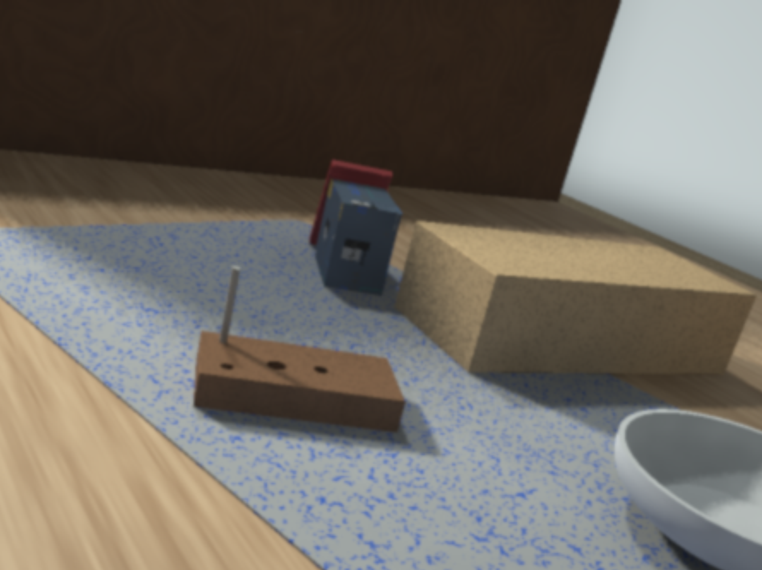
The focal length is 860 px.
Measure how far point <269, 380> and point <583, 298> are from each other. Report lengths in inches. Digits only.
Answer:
9
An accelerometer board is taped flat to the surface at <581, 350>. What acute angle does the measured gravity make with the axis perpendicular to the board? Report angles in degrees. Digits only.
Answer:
90
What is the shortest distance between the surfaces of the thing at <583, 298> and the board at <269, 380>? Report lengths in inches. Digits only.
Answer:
3
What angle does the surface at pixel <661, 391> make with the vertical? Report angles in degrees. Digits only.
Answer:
89
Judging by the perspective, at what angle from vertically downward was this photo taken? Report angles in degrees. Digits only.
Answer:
72
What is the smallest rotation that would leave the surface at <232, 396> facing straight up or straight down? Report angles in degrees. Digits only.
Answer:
90
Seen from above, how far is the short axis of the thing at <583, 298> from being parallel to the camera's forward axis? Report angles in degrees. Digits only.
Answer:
26
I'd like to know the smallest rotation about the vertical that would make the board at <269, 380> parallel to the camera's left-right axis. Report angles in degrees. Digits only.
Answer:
10
